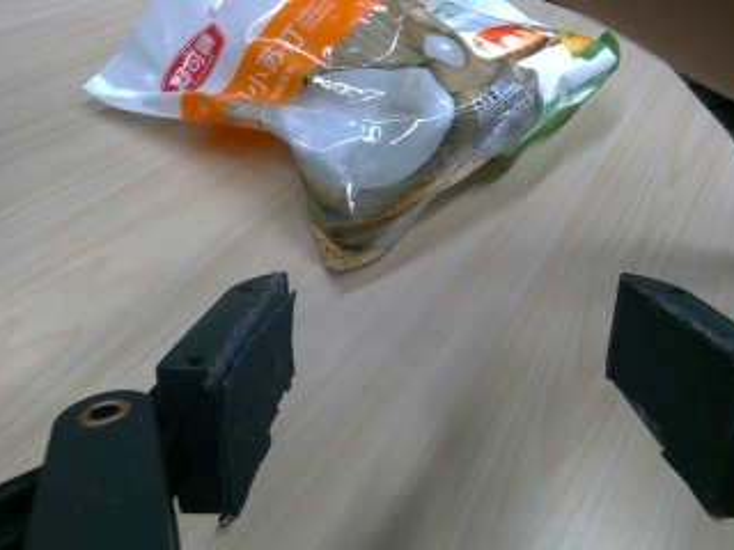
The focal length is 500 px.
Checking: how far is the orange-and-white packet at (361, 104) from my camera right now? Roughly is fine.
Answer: 24 cm
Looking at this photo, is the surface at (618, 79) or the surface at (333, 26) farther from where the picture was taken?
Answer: the surface at (618, 79)
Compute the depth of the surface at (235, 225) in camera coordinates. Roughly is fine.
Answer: 23 cm
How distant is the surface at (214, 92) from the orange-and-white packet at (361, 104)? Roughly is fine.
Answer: 9 cm
